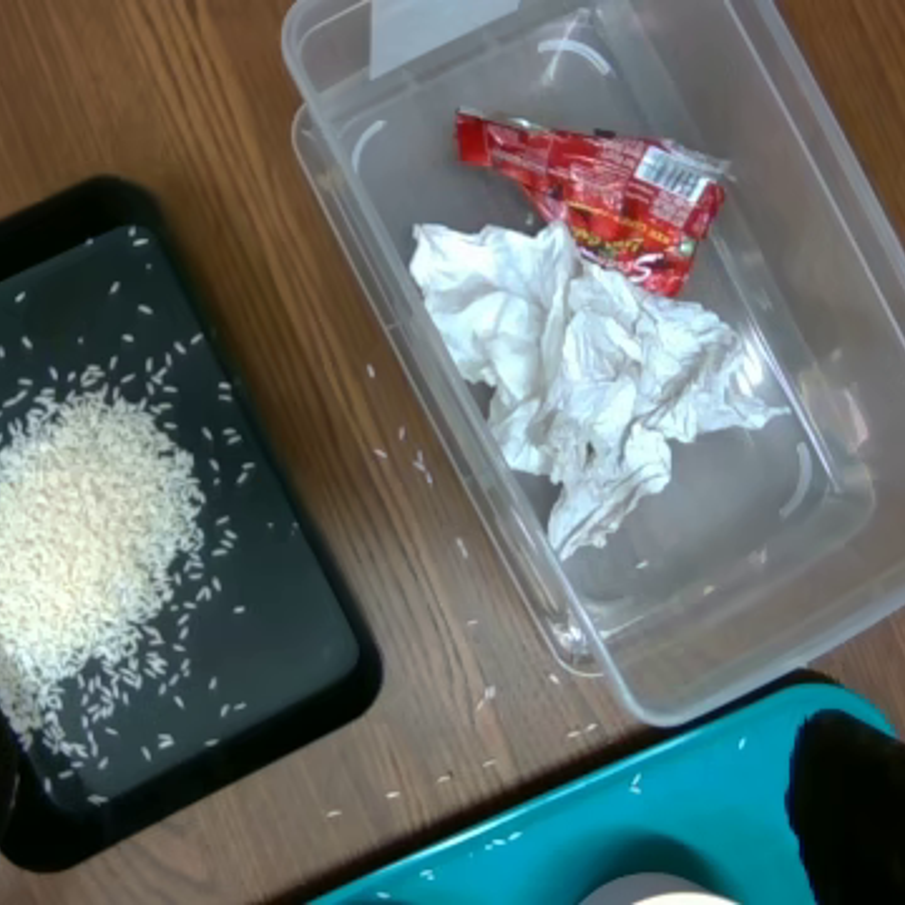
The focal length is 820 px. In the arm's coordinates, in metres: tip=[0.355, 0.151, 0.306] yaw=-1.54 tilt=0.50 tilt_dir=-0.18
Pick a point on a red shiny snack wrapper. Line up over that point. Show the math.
Red shiny snack wrapper: pixel (634, 192)
Going straight down, the gripper lands at: (329, 544)
Gap right in the image: about 0.140 m
Gap up in the image: about 0.171 m
Image right, in the arm's axes = (cos(yaw), sin(yaw)) = (cos(-1.54), sin(-1.54)) = (0.031, -1.000)
Image up, in the arm's axes = (-sin(yaw), cos(yaw)) = (1.000, 0.031)
Move = gap right * image right + gap up * image up = 0.140 * (0.031, -1.000) + 0.171 * (1.000, 0.031) = (0.175, -0.135) m
New position = tip + move = (0.355, 0.151) + (0.175, -0.135) = (0.530, 0.016) m
Distance to move = sqrt(0.175^2 + (-0.135)^2) = 0.221 m
Already lined up (within 0.02 m)? 0.221 >= 0.02, so no
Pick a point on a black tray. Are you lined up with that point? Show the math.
Black tray: pixel (287, 657)
Going straight down, the gripper lands at: (329, 544)
Gap right in the image: about -0.020 m
Gap up in the image: about -0.055 m
Image right, in the arm's axes = (cos(yaw), sin(yaw)) = (cos(-1.54), sin(-1.54)) = (0.031, -1.000)
Image up, in the arm's axes = (-sin(yaw), cos(yaw)) = (1.000, 0.031)
Move = gap right * image right + gap up * image up = -0.020 * (0.031, -1.000) + (-0.055) * (1.000, 0.031) = (-0.056, 0.018) m
New position = tip + move = (0.355, 0.151) + (-0.056, 0.018) = (0.299, 0.169) m
Distance to move = sqrt((-0.056)^2 + 0.018^2) = 0.059 m
Lined up (within 0.02 m)? 0.059 >= 0.02, so no
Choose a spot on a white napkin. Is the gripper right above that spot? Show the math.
White napkin: pixel (612, 363)
Going straight down, the gripper lands at: (329, 544)
Gap right in the image: about 0.128 m
Gap up in the image: about 0.088 m
Image right, in the arm's axes = (cos(yaw), sin(yaw)) = (cos(-1.54), sin(-1.54)) = (0.031, -1.000)
Image up, in the arm's axes = (-sin(yaw), cos(yaw)) = (1.000, 0.031)
Move = gap right * image right + gap up * image up = 0.128 * (0.031, -1.000) + 0.088 * (1.000, 0.031) = (0.092, -0.125) m
New position = tip + move = (0.355, 0.151) + (0.092, -0.125) = (0.447, 0.026) m
Distance to move = sqrt(0.092^2 + (-0.125)^2) = 0.155 m
Lined up (within 0.02 m)? 0.155 >= 0.02, so no
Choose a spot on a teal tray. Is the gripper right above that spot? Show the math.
Teal tray: pixel (680, 813)
Going straight down, the gripper lands at: (329, 544)
Gap right in the image: about 0.181 m
Gap up in the image: about -0.137 m
Image right, in the arm's axes = (cos(yaw), sin(yaw)) = (cos(-1.54), sin(-1.54)) = (0.031, -1.000)
Image up, in the arm's axes = (-sin(yaw), cos(yaw)) = (1.000, 0.031)
Move = gap right * image right + gap up * image up = 0.181 * (0.031, -1.000) + (-0.137) * (1.000, 0.031) = (-0.131, -0.185) m
New position = tip + move = (0.355, 0.151) + (-0.131, -0.185) = (0.224, -0.034) m
Distance to move = sqrt((-0.131)^2 + (-0.185)^2) = 0.227 m
Lined up (within 0.02 m)? 0.227 >= 0.02, so no
